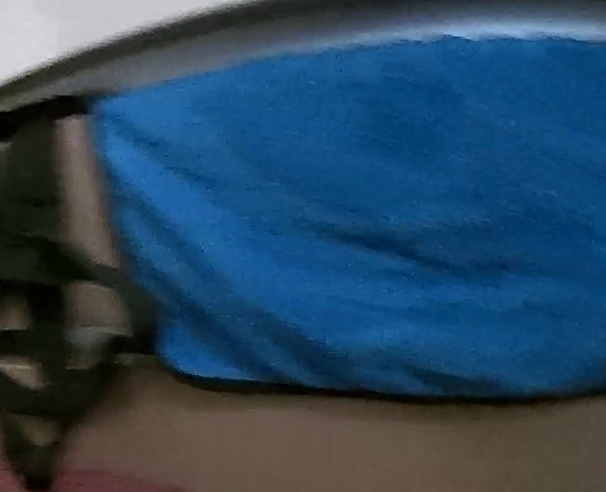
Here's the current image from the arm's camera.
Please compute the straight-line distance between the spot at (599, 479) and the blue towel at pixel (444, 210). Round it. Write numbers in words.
Eighteen centimetres
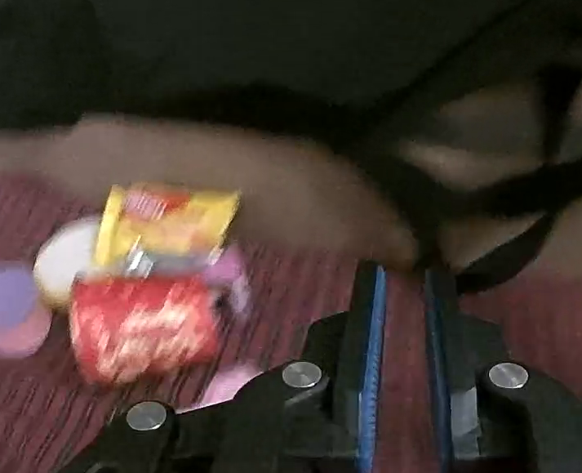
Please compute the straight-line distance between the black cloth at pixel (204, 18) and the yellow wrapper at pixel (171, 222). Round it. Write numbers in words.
Fifteen centimetres
